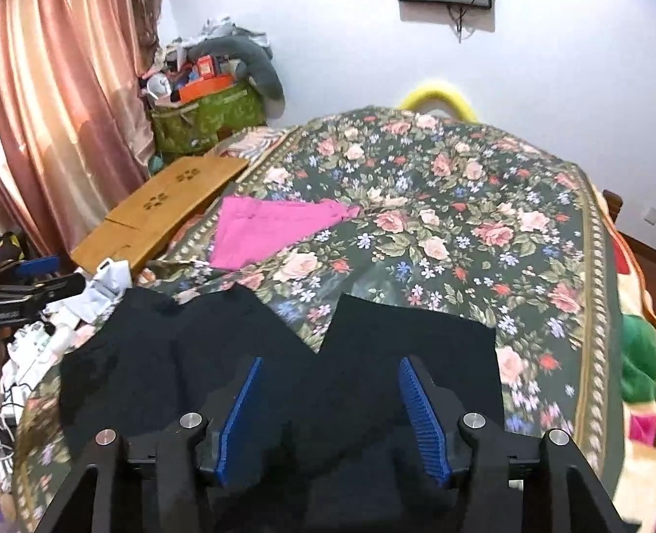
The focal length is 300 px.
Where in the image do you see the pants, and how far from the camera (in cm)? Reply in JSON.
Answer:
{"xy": [402, 337], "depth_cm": 28.0}

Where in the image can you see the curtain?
(46, 112)

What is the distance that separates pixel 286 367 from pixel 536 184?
0.512 m

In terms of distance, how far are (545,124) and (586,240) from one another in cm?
105.4

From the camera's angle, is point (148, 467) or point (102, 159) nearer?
point (148, 467)

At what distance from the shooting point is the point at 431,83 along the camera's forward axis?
1148 millimetres

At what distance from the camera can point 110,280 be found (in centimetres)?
50.2

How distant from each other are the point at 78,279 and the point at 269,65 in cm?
160.1

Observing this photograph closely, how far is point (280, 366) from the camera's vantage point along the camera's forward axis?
0.777 feet

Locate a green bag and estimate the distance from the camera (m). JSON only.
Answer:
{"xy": [202, 117], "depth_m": 1.313}

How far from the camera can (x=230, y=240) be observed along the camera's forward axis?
50.2cm

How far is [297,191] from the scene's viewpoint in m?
0.592

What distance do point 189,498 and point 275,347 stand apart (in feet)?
0.694

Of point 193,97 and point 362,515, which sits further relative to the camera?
point 193,97

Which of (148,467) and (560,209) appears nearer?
(148,467)

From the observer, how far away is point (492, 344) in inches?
10.95

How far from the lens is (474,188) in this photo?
0.505 metres

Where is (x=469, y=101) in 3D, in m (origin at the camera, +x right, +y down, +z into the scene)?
(0.635, -0.764, 1.115)

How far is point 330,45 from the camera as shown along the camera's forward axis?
121.6 cm

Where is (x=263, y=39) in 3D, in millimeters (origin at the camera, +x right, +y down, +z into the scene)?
(-350, -1247, 1280)
